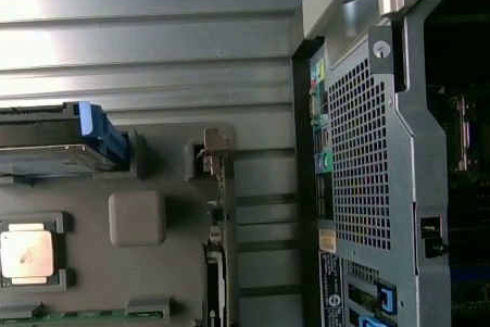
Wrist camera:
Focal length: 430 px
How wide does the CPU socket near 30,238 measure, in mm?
50 mm

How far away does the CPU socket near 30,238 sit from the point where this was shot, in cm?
34.5 cm

